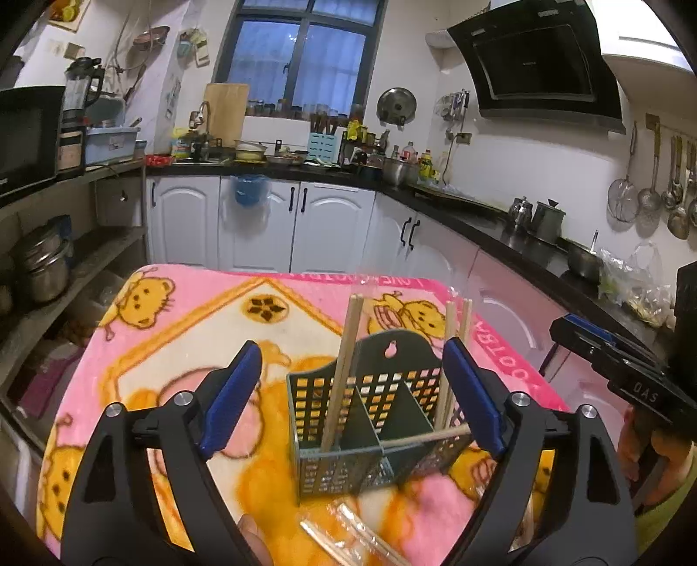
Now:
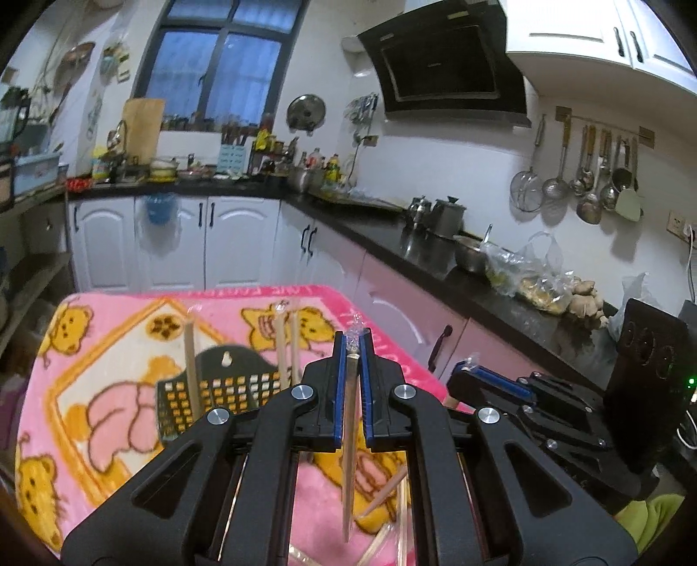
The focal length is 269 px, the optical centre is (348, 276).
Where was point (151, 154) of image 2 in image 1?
[236, 137]
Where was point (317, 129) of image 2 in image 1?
[408, 124]
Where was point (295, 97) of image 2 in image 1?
[385, 90]
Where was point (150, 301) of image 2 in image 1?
[245, 279]
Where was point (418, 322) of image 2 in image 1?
[532, 325]
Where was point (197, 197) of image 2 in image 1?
[289, 181]
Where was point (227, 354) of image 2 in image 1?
[393, 343]
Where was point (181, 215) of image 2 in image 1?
[271, 198]
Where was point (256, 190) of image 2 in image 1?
[350, 179]
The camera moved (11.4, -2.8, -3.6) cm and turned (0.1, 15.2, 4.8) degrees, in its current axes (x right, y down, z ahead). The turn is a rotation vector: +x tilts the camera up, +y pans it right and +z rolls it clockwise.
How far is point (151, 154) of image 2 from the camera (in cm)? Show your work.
In image 1: (236, 137)
Lens distortion: too large to triangulate
Estimated depth ≈ 127.8 cm
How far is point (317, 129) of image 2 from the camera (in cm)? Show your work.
In image 1: (408, 124)
Lens distortion: too large to triangulate
Estimated depth ≈ 183.0 cm
